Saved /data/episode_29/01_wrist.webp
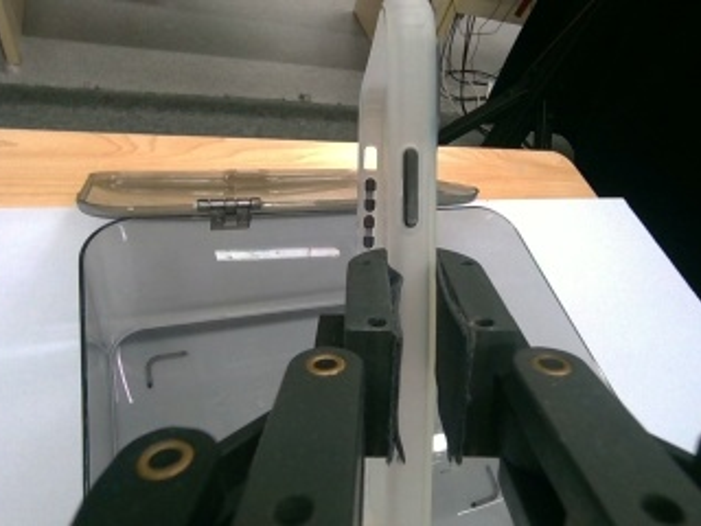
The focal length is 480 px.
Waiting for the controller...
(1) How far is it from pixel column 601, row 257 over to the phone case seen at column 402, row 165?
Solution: About 0.434 m.
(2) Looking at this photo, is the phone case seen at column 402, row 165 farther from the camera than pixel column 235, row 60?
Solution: No.
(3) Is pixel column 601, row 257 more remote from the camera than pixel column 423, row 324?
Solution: Yes.
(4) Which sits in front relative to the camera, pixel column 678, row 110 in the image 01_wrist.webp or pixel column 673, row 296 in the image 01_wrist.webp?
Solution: Pixel column 673, row 296 in the image 01_wrist.webp.
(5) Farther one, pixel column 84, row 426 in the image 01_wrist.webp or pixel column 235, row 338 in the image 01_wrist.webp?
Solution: Pixel column 235, row 338 in the image 01_wrist.webp.
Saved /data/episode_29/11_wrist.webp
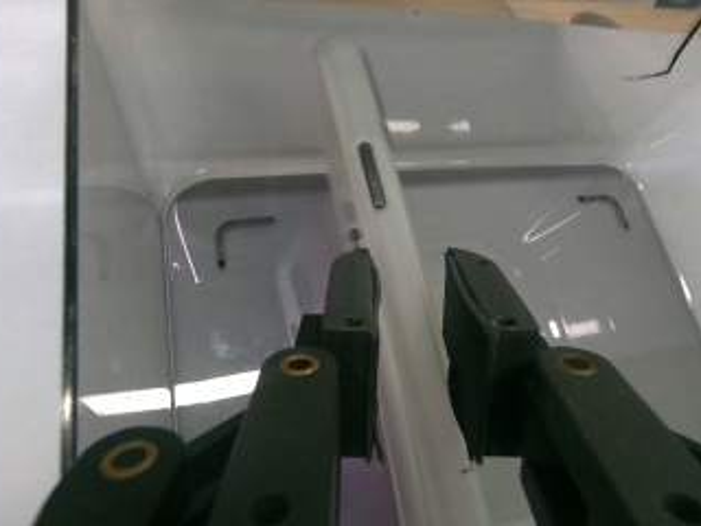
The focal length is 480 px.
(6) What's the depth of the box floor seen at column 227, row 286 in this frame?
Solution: About 0.170 m.
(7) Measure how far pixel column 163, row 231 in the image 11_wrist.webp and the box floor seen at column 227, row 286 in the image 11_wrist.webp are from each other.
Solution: About 0.031 m.
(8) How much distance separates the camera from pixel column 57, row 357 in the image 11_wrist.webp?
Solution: About 0.151 m.
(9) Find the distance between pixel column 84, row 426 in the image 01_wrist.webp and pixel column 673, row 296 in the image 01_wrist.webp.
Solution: About 0.510 m.
